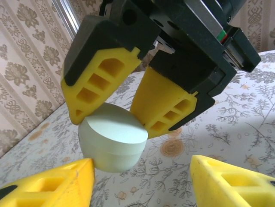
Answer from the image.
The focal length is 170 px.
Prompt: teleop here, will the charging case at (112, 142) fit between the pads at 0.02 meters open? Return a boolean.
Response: false

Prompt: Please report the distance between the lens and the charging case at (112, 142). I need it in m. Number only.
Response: 0.089

